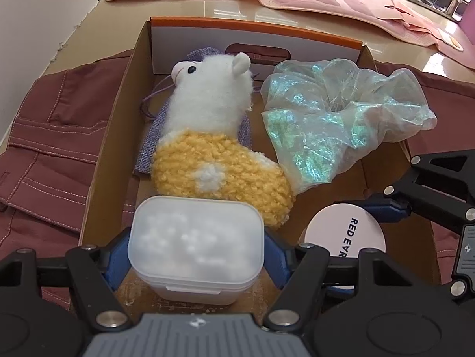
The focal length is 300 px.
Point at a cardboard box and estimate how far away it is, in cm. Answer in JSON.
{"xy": [106, 147], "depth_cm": 18.6}
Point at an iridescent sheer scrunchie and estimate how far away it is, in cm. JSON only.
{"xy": [334, 115], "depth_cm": 19.5}
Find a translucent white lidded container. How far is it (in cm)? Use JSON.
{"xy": [197, 246], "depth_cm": 12.6}
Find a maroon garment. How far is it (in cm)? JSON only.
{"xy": [43, 147], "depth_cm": 25.6}
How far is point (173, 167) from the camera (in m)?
0.187
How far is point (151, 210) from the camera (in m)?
0.137
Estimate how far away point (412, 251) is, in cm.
16.8
